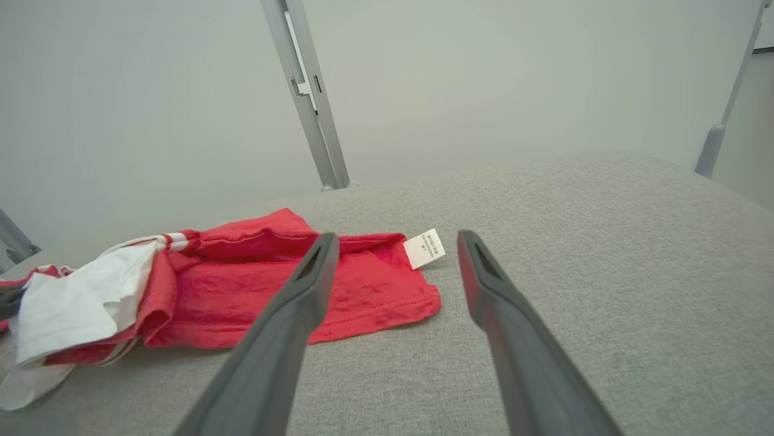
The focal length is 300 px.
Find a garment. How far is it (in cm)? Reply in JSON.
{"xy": [216, 279], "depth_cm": 23.7}
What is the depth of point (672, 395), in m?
0.15
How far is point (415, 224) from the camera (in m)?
0.32
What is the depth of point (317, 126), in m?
0.70
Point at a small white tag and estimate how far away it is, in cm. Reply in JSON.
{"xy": [423, 247], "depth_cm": 26.0}
